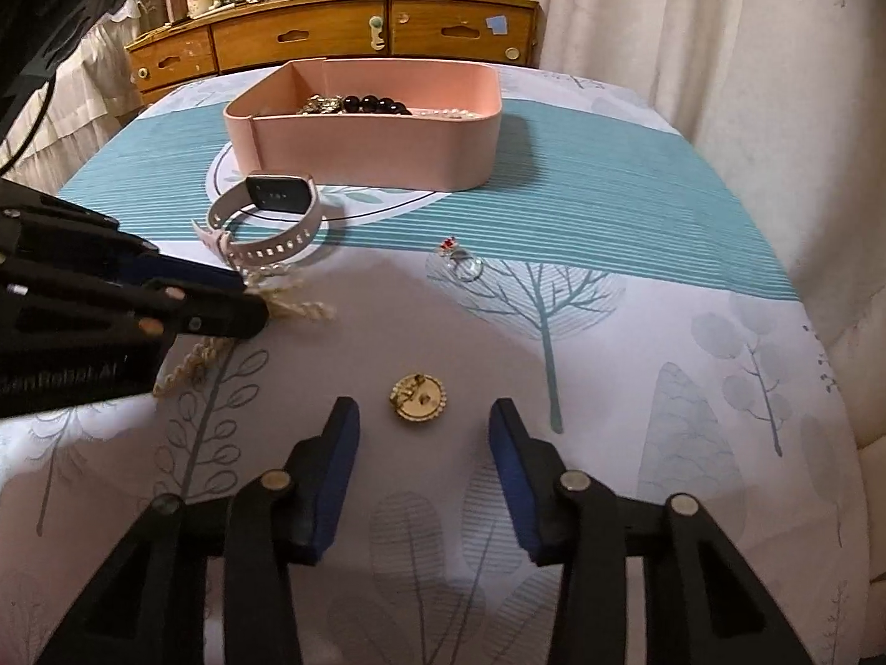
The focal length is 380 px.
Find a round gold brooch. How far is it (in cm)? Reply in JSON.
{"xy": [418, 401], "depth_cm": 12.8}
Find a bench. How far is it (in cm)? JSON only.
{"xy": [640, 315], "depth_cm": 15.8}
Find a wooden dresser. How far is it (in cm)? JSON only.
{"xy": [359, 34], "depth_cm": 73.5}
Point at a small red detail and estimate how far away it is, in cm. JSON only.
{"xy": [448, 245], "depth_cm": 17.3}
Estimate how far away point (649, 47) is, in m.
0.359
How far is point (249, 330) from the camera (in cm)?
14.3
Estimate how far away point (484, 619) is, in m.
0.085
